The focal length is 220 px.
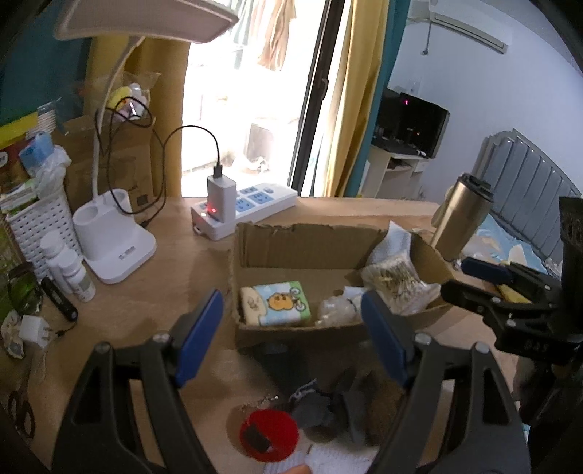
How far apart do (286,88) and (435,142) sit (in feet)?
4.009

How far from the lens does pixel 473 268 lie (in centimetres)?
16.9

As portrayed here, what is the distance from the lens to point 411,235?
29.1 cm

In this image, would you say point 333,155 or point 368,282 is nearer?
point 368,282

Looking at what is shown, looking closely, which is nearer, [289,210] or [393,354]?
[393,354]

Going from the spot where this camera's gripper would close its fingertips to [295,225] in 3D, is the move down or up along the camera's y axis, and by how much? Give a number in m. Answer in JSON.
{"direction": "up", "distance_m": 0.047}

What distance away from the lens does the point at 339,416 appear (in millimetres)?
133

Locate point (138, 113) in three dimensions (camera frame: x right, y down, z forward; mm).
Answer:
(-229, -186, 243)

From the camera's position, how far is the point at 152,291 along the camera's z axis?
0.223m

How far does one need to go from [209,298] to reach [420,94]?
2.212 m

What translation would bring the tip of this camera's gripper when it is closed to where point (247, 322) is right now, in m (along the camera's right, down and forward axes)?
(-0.039, 0.046, 0.064)

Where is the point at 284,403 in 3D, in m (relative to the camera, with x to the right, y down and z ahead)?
(-0.005, 0.150, 0.160)

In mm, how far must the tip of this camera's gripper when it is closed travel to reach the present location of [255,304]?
90

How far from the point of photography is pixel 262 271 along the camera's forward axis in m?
0.277

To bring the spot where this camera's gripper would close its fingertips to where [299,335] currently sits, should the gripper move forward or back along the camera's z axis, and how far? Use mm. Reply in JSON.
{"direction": "forward", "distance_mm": 36}

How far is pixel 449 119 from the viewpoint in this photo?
130.1cm

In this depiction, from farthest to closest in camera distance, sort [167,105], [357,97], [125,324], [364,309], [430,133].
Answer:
[430,133] > [357,97] > [167,105] > [125,324] > [364,309]

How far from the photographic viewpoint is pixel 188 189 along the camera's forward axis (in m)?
1.816

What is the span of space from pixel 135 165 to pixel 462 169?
2302 mm

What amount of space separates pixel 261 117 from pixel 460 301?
1803 mm

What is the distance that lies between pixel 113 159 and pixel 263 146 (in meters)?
1.879

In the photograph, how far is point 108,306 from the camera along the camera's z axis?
0.613 feet

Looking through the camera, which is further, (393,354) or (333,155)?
(333,155)

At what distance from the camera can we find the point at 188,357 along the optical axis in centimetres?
6.9

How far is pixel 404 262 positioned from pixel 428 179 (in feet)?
6.636

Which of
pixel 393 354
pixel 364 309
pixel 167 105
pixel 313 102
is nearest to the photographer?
pixel 393 354

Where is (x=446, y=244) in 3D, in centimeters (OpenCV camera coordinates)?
(30.4, 1.7, 35.6)
